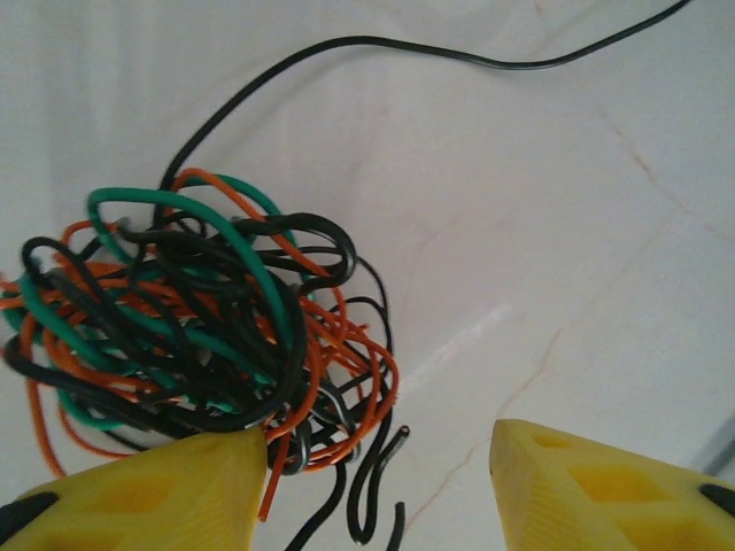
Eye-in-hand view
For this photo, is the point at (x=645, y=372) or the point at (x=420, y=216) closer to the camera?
The point at (x=420, y=216).
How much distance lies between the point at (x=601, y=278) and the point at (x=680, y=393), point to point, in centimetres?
6.5 centimeters.
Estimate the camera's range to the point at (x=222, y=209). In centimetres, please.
13.7 centimeters.
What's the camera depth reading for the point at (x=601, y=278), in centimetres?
17.8 centimeters.
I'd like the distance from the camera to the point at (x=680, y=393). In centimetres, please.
19.0 centimeters.
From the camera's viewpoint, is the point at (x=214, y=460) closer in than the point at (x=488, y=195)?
Yes.
